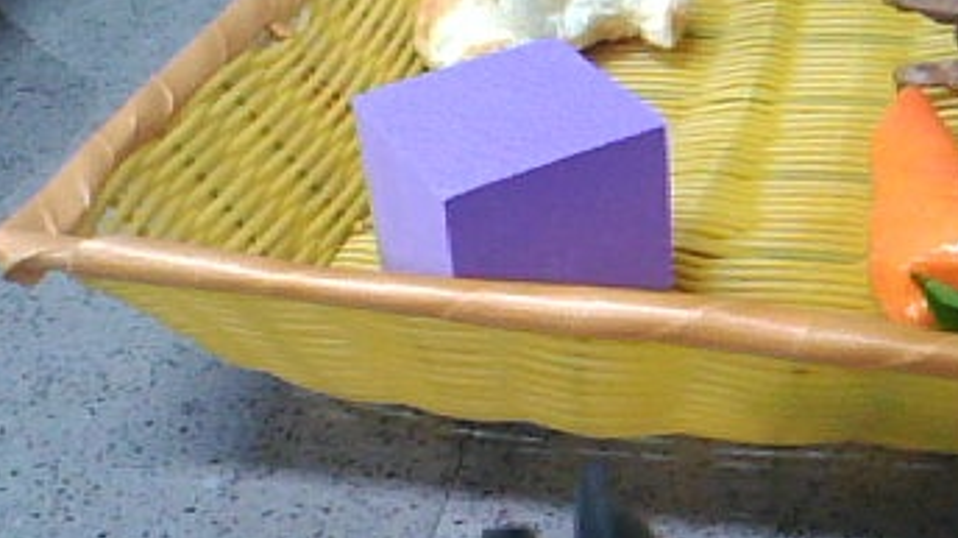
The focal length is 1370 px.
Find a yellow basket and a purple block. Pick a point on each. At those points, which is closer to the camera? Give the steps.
Yellow basket: at (213, 207), depth ≈ 36.9 cm
Purple block: at (516, 165), depth ≈ 31.7 cm
Depths: 31.7 < 36.9
Answer: purple block
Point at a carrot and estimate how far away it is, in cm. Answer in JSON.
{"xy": [937, 227], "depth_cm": 32.4}
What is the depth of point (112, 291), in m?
0.311
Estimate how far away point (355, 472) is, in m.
0.347
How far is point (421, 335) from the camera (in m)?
0.296
